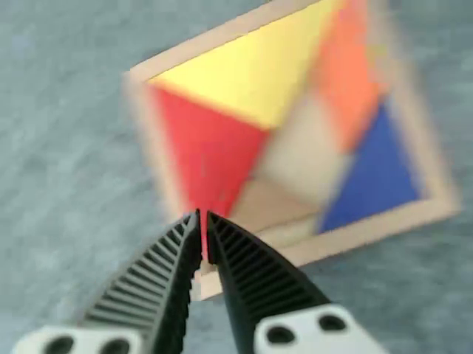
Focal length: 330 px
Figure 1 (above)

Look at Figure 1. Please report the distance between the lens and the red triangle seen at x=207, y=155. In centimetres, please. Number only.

16.0

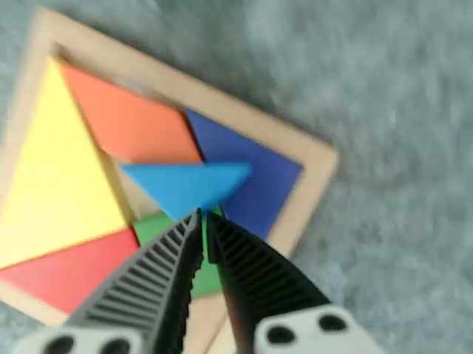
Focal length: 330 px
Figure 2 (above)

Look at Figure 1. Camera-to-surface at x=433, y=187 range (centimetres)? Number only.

14.1

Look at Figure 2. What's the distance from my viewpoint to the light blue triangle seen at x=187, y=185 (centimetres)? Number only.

12.5

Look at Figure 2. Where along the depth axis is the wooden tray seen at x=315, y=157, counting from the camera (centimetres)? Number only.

12.2

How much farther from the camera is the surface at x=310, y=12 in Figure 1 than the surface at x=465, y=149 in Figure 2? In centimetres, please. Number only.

3.1

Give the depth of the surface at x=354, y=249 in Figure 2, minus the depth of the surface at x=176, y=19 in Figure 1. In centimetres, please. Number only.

-4.4

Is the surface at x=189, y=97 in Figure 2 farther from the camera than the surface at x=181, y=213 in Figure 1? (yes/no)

No.

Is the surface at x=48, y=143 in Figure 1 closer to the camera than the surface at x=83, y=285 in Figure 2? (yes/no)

No.

